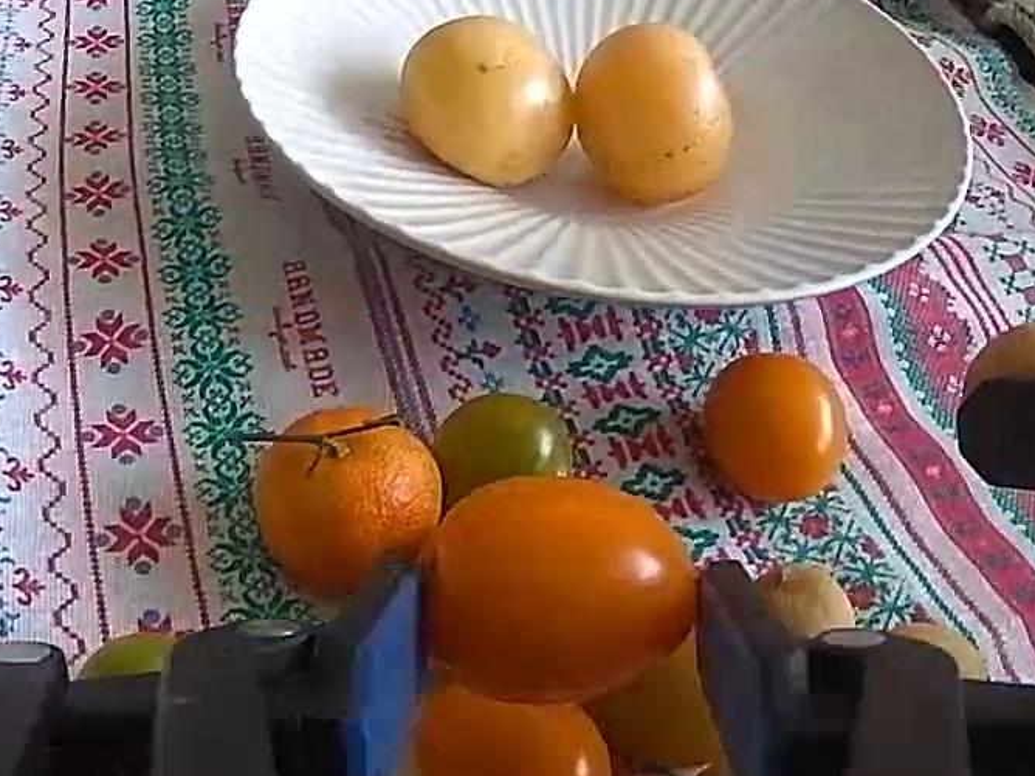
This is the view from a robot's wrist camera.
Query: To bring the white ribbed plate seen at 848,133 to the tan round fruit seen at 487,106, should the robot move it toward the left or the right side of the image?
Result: left
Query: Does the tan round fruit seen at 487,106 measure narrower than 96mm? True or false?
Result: True
